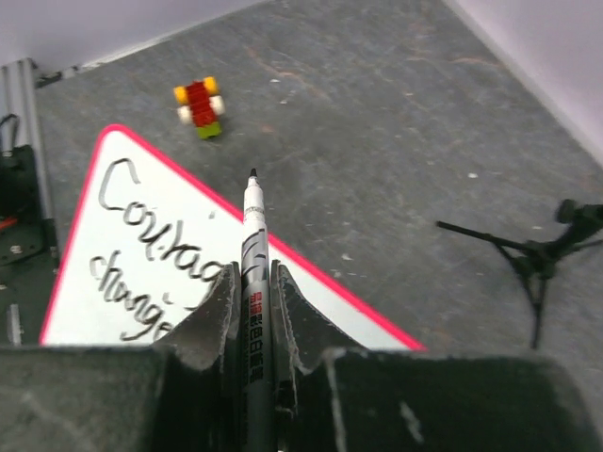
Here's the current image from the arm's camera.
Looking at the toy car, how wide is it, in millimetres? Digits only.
65
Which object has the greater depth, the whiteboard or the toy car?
toy car
